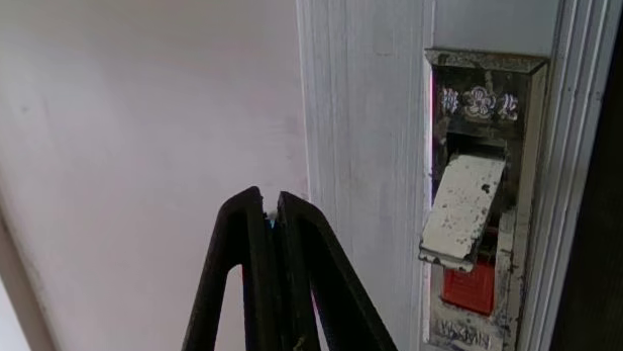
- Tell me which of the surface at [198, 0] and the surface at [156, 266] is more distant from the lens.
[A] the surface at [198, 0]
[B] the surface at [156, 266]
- [B] the surface at [156, 266]
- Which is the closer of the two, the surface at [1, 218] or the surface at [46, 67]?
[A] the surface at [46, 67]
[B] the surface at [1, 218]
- [A] the surface at [46, 67]
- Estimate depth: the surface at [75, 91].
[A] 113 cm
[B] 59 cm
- [B] 59 cm
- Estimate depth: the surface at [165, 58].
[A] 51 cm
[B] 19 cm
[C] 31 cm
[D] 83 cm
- [A] 51 cm
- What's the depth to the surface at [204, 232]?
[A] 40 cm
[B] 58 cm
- [B] 58 cm
